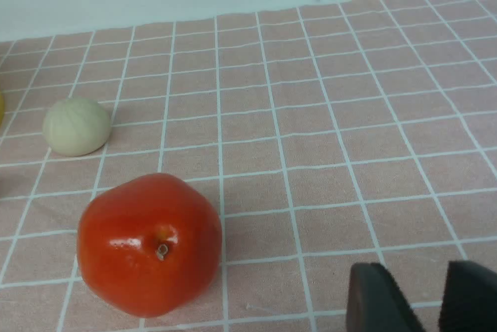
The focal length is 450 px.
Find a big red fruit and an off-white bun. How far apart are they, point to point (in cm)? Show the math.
Big red fruit: at (149, 244), depth ~ 22.0 cm
Off-white bun: at (76, 126), depth ~ 36.1 cm
Difference across the image ~ 11.4 cm
Depth difference = 36.1 - 22.0 = 14.1 cm
Total distance = sqrt(difference across the image**2 + depth difference**2) = sqrt(11.4**2 + 14.1**2) = 18.1 cm
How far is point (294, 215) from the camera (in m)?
0.314
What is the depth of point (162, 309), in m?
0.236
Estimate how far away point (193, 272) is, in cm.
23.3
